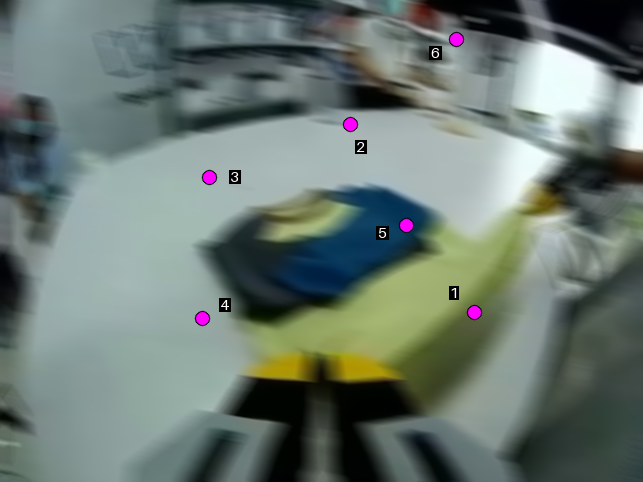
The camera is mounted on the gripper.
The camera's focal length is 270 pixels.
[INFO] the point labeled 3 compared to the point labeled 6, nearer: The point labeled 3.
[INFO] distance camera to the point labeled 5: 39.9 cm.
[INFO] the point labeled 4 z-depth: 26.4 cm.
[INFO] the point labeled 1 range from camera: 27.8 cm.
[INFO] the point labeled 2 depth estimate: 105.2 cm.
